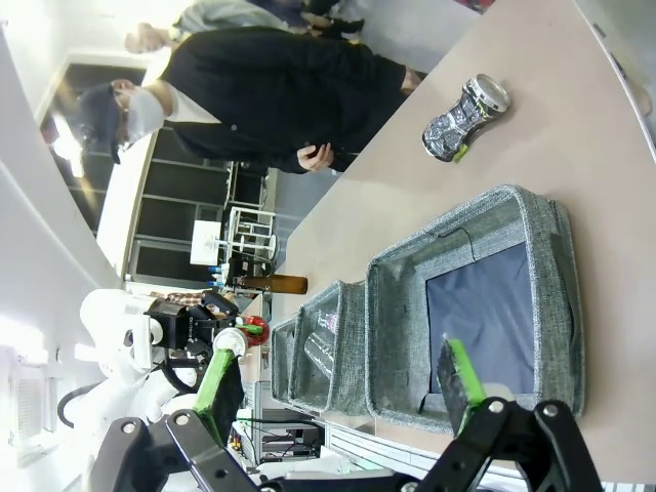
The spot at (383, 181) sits 70 cm from the camera.
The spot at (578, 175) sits 30 cm from the camera.
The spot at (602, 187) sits 28 cm from the camera.
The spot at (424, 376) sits 48 cm from the camera.
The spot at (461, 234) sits 42 cm from the camera.
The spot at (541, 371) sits 24 cm from the camera.
